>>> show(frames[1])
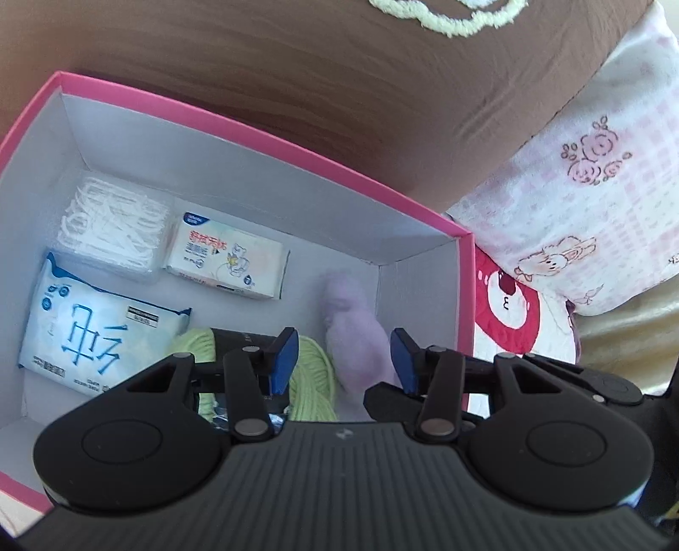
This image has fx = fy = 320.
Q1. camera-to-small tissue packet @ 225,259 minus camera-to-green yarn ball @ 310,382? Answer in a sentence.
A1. From the viewpoint, the small tissue packet @ 225,259 is farther than the green yarn ball @ 310,382 by approximately 40 millimetres.

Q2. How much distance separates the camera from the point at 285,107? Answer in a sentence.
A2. The range from the camera to the point at 285,107 is 162 millimetres.

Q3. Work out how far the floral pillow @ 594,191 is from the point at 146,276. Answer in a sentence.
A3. The real-world distance between the floral pillow @ 594,191 and the point at 146,276 is approximately 422 millimetres.

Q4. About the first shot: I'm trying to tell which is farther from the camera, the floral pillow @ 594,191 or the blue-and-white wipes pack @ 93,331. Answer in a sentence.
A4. Comparing the floral pillow @ 594,191 with the blue-and-white wipes pack @ 93,331, the object at greater depth is the floral pillow.

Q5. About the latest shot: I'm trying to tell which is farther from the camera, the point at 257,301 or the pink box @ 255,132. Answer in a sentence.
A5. Ranking the point at 257,301 and the pink box @ 255,132 by depth, the farther comes out as the point at 257,301.

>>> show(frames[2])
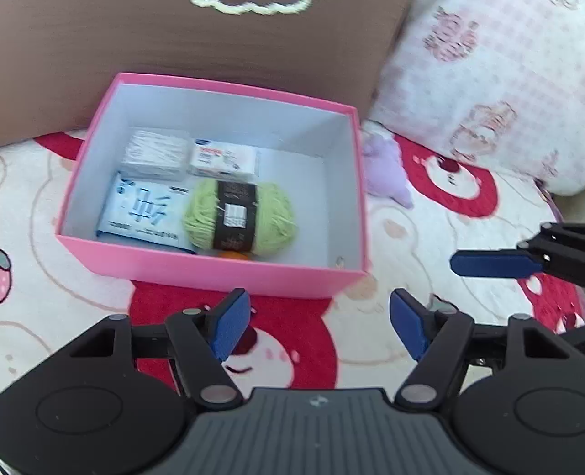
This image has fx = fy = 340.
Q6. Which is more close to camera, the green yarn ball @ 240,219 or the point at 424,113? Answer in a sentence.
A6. Between the green yarn ball @ 240,219 and the point at 424,113, the lens is nearest to the green yarn ball @ 240,219.

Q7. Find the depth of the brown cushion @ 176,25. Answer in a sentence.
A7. From where the picture was taken, the brown cushion @ 176,25 is about 312 millimetres away.

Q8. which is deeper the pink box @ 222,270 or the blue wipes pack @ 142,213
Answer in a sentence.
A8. Measured from the camera, the farther of the pink box @ 222,270 and the blue wipes pack @ 142,213 is the blue wipes pack.

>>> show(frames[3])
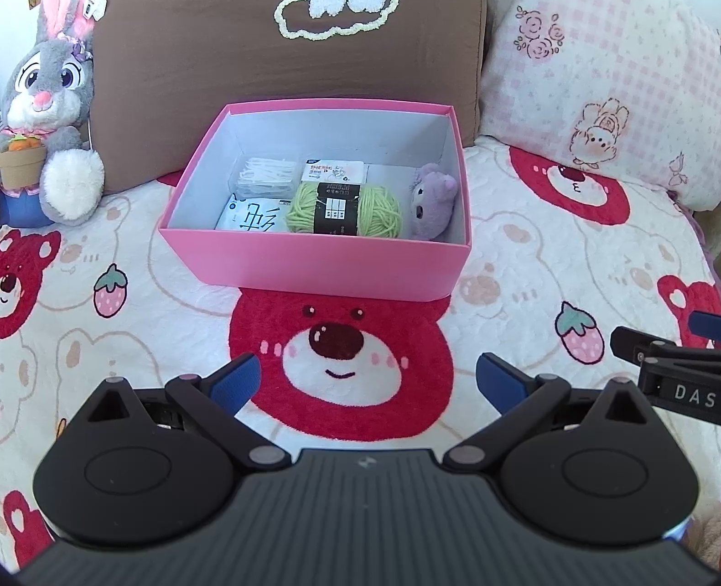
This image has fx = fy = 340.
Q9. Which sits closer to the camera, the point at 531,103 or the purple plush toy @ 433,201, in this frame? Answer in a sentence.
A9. Of the point at 531,103 and the purple plush toy @ 433,201, the one in front from the camera's view is the purple plush toy @ 433,201.

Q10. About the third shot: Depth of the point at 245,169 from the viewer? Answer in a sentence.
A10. The point at 245,169 appears at a camera distance of 417 millimetres.

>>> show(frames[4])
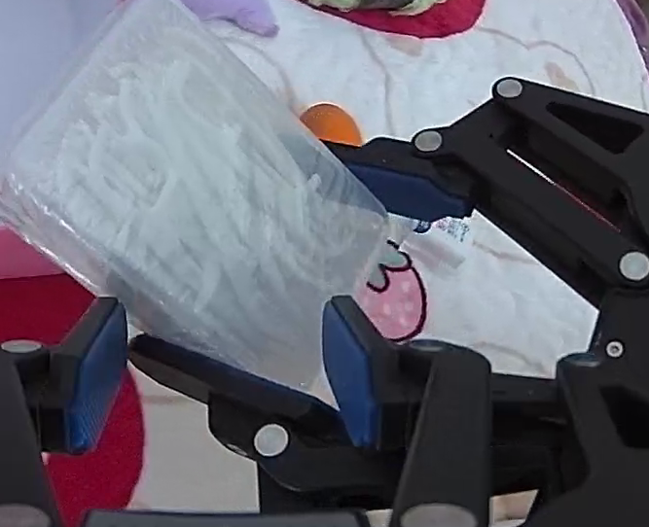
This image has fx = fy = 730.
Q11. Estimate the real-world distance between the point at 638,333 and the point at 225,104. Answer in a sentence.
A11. The segment joining the point at 638,333 and the point at 225,104 has a length of 106 millimetres.

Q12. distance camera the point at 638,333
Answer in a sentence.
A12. The point at 638,333 is at a depth of 146 millimetres.

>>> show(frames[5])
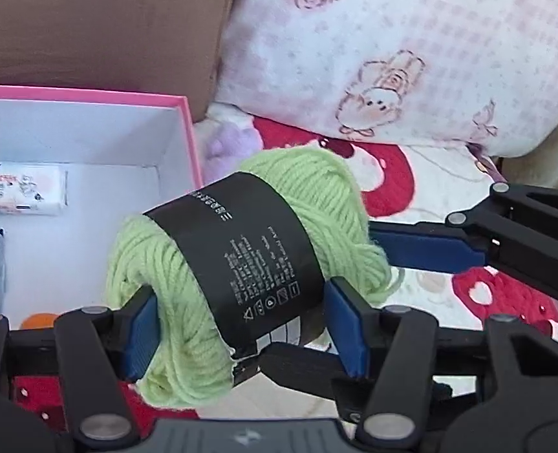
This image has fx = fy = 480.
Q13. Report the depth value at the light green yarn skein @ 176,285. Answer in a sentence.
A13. In camera coordinates, the light green yarn skein @ 176,285 has a depth of 139 millimetres.

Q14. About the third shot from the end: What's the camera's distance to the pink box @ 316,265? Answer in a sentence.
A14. The photo places the pink box @ 316,265 at a depth of 306 millimetres.

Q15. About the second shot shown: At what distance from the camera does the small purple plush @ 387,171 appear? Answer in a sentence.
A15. Along the camera's viewing axis, the small purple plush @ 387,171 is 448 millimetres out.

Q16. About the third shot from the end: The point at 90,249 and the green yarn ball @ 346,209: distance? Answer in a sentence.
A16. Measured in 3D, the distance from the point at 90,249 to the green yarn ball @ 346,209 is 398 millimetres.

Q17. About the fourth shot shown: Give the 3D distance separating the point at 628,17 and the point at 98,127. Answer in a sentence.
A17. The vector from the point at 628,17 to the point at 98,127 has a length of 630 millimetres.

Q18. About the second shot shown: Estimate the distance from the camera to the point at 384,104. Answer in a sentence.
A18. The point at 384,104 sits 481 millimetres from the camera.

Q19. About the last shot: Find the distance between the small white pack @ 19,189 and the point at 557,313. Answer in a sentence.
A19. From the small white pack @ 19,189 to the point at 557,313 it is 686 millimetres.

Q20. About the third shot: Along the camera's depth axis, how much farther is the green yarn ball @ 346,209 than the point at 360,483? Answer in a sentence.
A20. The camera's distance to the green yarn ball @ 346,209 is greater than its distance to the point at 360,483 by 269 millimetres.

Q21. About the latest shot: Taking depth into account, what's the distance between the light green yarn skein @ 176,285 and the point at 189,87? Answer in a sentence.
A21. The Euclidean distance from the light green yarn skein @ 176,285 to the point at 189,87 measures 370 millimetres.

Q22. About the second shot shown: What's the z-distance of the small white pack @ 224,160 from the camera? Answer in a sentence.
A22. The small white pack @ 224,160 has a depth from the camera of 408 millimetres.

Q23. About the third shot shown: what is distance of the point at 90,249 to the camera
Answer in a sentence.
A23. The distance from the camera to the point at 90,249 is 391 millimetres.

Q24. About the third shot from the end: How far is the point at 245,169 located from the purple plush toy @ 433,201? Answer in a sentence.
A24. The 3D distance between the point at 245,169 and the purple plush toy @ 433,201 comes to 254 millimetres.

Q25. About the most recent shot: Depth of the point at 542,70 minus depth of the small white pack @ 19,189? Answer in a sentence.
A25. The extra depth of the point at 542,70 over the small white pack @ 19,189 is 233 millimetres.

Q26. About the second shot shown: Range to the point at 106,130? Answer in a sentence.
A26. The z-distance from the camera to the point at 106,130 is 325 millimetres.

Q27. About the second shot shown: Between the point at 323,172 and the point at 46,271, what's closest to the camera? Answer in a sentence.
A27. The point at 323,172 and the point at 46,271 differ in depth, and the closer of them is the point at 46,271.

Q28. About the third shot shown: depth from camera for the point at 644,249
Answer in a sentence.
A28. The camera is separated from the point at 644,249 by 380 millimetres.

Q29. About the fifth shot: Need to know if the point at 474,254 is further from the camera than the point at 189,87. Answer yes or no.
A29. No.

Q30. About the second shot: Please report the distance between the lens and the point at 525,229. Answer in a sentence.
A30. The point at 525,229 sits 523 millimetres from the camera.

